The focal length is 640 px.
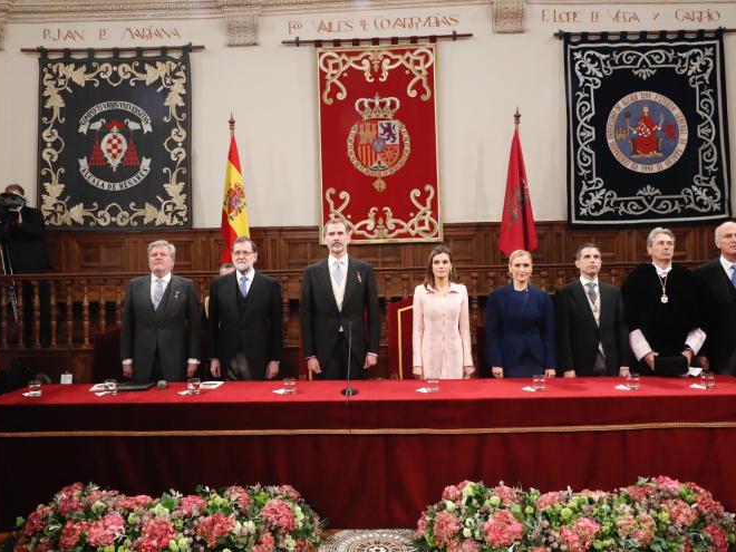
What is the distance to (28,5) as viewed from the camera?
7166 mm

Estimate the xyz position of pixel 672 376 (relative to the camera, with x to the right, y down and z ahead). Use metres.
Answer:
(1.74, 0.57, 3.71)

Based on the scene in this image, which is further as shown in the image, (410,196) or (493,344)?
(410,196)

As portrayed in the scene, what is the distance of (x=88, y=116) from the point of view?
23.5ft

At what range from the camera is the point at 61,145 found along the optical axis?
7148 mm

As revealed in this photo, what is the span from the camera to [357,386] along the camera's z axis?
3.40 meters

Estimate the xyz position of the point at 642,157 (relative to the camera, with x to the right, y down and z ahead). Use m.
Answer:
(3.04, -1.31, 7.18)

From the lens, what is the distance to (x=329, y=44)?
716 centimetres

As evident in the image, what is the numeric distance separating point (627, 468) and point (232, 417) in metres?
1.88

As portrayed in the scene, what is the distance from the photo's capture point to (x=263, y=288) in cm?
416

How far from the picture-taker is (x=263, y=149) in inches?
286

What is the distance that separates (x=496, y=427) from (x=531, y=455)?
0.21 meters

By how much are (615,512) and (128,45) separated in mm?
6899

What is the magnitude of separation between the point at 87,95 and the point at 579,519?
22.1 ft

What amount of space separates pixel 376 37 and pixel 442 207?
2.05 meters

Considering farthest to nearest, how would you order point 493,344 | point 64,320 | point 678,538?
point 64,320, point 493,344, point 678,538

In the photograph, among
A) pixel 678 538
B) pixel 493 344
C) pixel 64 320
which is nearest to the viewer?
pixel 678 538

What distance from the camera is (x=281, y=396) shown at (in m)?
3.13

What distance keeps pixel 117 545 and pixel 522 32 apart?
6556 mm

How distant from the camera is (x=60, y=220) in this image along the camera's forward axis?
7144 mm

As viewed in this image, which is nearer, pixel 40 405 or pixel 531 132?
pixel 40 405

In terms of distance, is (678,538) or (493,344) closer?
(678,538)

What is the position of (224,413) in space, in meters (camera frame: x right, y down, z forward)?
(-0.68, 0.65, 3.04)
